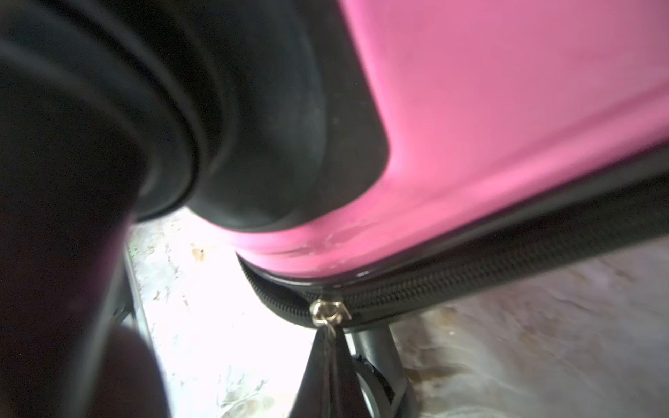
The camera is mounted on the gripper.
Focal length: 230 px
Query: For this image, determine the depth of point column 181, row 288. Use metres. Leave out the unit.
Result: 0.293
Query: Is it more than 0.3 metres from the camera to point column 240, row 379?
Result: No
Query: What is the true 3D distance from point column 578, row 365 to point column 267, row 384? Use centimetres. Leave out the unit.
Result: 21.4
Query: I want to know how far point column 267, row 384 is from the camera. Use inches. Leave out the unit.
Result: 7.9
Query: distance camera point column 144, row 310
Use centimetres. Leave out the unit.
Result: 30.7
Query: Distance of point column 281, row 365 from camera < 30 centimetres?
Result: Yes
